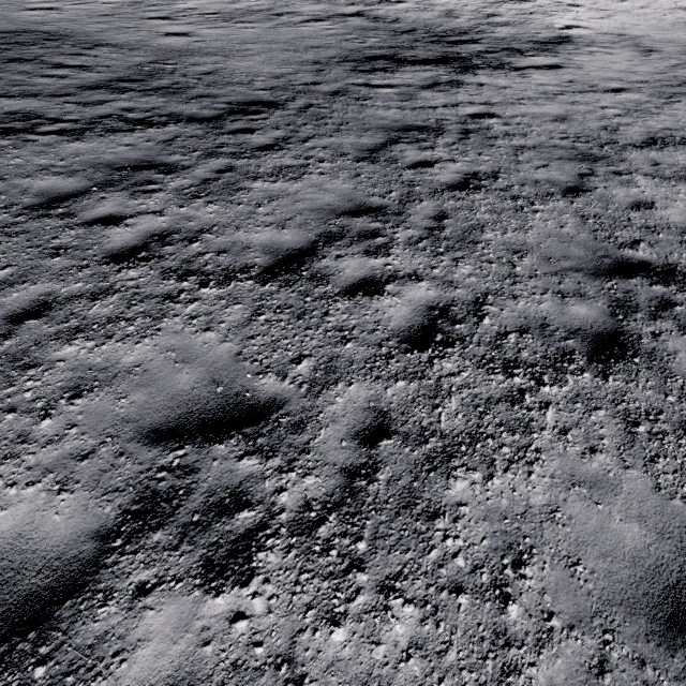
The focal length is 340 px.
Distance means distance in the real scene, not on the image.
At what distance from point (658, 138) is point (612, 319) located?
7694mm

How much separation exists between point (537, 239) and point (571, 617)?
4.97 metres

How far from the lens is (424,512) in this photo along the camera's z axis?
9.15 ft

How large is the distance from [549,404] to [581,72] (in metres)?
14.9

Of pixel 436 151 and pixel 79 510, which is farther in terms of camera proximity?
pixel 436 151

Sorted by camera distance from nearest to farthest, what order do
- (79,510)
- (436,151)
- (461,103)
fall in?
(79,510) → (436,151) → (461,103)

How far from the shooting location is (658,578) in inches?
101

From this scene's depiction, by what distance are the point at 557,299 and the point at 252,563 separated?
4639mm

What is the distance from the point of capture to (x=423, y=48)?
13352 mm

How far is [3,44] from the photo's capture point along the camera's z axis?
11703 mm

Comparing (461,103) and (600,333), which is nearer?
(600,333)

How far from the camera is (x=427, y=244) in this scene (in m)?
5.23

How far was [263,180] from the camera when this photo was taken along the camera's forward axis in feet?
20.7

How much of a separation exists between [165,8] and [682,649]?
2442 centimetres

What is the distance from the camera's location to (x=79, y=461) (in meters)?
2.91

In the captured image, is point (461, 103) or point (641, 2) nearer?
point (461, 103)

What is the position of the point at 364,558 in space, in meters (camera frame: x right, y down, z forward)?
(0.16, 1.62, 2.57)

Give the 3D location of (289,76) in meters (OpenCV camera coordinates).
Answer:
(-1.65, -8.26, 10.64)

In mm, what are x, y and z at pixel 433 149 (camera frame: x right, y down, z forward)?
(2009, -4292, 7609)

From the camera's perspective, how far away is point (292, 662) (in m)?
2.19

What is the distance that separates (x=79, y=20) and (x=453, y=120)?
1642 centimetres

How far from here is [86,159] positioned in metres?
6.54

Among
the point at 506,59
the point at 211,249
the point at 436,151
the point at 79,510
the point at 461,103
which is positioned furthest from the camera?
the point at 506,59
